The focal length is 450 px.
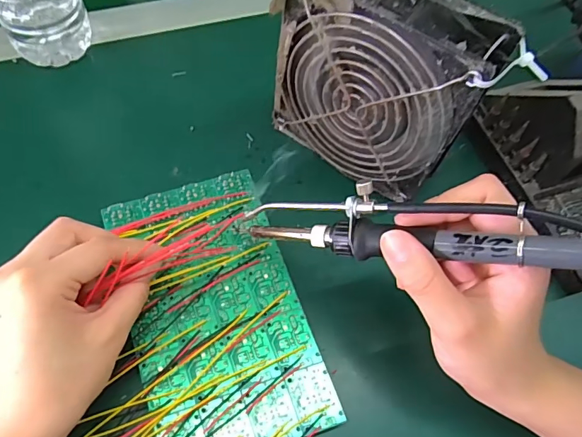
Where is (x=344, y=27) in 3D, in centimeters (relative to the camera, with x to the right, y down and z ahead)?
(2.7, -9.8, 25.4)

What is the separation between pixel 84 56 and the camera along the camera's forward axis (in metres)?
0.371

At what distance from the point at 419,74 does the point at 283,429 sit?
20.1 cm

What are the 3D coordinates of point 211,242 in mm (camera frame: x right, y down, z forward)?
(-52, 17, 285)

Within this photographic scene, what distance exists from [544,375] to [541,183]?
0.479 feet

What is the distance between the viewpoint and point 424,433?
0.972ft

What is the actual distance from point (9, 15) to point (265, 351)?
0.316 meters

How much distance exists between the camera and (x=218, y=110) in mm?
356

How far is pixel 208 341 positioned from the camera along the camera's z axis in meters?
0.254

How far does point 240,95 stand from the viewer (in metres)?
0.363

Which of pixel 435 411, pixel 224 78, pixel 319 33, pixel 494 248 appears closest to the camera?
pixel 494 248

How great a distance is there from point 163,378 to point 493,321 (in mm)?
173

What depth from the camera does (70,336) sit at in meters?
0.197

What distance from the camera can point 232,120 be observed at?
352mm

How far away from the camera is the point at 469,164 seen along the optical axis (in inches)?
13.91

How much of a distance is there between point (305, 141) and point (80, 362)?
0.219m

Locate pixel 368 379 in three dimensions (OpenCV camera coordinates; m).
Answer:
(0.055, 0.118, 0.319)

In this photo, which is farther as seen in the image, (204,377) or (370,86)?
(370,86)

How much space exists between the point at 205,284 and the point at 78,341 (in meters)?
0.087

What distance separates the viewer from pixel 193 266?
27.5 cm

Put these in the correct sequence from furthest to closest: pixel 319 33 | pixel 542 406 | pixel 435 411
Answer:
1. pixel 435 411
2. pixel 319 33
3. pixel 542 406

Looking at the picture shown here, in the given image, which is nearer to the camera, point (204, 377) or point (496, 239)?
point (496, 239)

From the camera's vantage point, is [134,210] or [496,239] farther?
[134,210]
